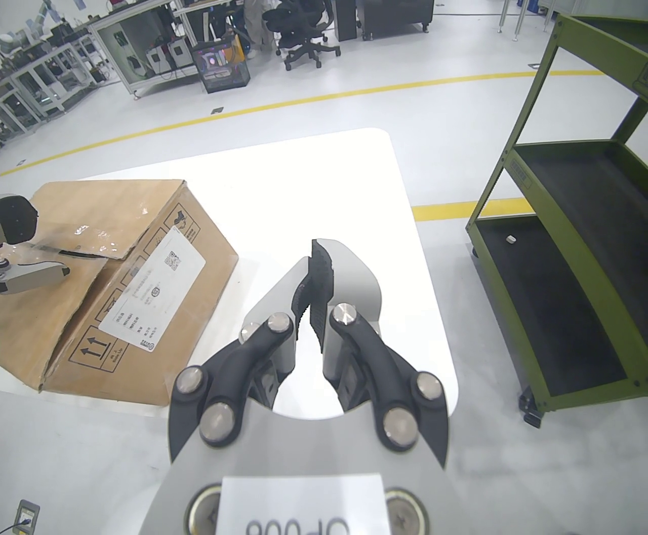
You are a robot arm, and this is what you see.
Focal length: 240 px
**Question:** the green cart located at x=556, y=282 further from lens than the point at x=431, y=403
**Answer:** Yes

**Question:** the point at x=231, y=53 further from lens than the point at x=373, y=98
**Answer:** Yes

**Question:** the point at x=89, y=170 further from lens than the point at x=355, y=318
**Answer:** Yes

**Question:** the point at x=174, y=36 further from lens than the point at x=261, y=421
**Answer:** Yes

